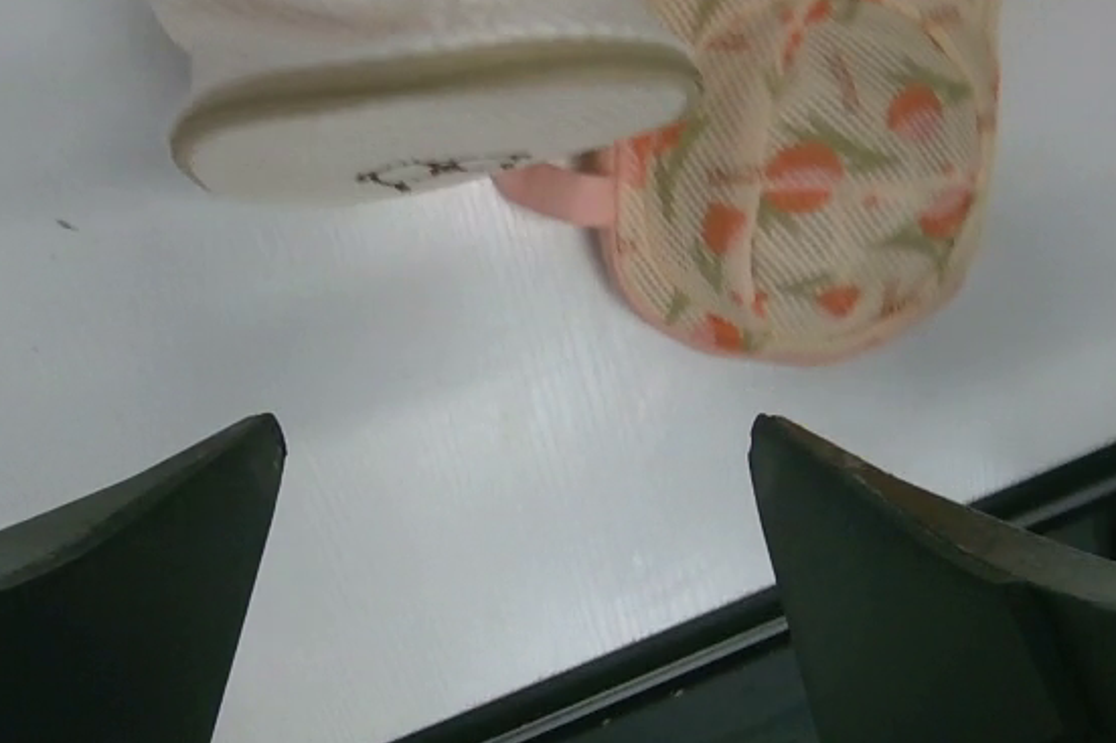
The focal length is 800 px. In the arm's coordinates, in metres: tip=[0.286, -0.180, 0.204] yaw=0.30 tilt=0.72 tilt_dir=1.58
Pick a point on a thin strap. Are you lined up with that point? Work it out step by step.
Thin strap: at (553, 193)
Going straight down, the gripper lands at: (409, 289)
Offset right in the picture ≈ 0.055 m
Offset up in the picture ≈ 0.039 m
Picture right, in the arm's axes = (cos(yaw), sin(yaw)) = (cos(0.30), sin(0.30)) = (0.955, 0.296)
Picture up, in the arm's axes = (-sin(yaw), cos(yaw)) = (-0.296, 0.955)
Move = offset right * picture right + offset up * picture up = 0.055 * (0.955, 0.296) + 0.039 * (-0.296, 0.955) = (0.041, 0.054) m
Target = tip + move = (0.286, -0.180) + (0.041, 0.054) = (0.327, -0.126) m
Length of the move = sqrt(0.041^2 + 0.054^2) = 0.068 m
Lined up (within 0.02 m)? 0.068 >= 0.02, so no
